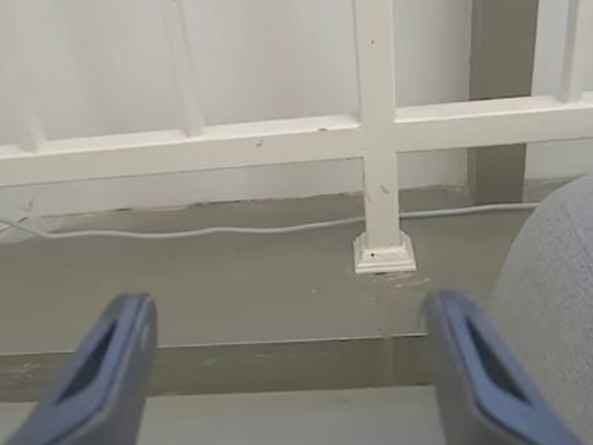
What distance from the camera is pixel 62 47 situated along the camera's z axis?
0.953 metres

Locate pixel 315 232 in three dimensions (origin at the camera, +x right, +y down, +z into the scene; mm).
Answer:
(25, 15, 902)

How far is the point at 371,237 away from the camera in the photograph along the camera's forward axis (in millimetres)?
801

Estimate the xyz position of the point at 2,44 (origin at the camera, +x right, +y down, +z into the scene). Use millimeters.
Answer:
(-311, -188, 708)

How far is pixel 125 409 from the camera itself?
0.287ft

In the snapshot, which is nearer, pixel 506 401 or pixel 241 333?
pixel 506 401

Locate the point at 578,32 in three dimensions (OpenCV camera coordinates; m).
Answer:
(0.276, -0.186, 0.684)

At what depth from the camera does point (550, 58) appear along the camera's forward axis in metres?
0.895

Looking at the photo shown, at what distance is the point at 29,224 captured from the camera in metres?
1.024

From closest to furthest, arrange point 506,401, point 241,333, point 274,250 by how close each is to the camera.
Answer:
point 506,401, point 241,333, point 274,250

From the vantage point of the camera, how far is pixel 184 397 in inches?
29.81

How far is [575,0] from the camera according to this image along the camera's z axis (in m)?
0.676

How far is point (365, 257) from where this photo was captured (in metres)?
0.810

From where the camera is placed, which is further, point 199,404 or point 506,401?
point 199,404

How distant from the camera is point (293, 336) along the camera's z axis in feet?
2.373

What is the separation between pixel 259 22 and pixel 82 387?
88.8 cm

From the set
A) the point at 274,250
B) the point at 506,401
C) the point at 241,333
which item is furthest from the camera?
the point at 274,250

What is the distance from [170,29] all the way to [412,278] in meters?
0.384

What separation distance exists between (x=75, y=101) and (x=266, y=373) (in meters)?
0.521

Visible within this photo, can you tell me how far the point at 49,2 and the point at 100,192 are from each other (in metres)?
0.282

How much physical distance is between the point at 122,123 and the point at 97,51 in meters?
0.109

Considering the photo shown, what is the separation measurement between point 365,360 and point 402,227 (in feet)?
0.772
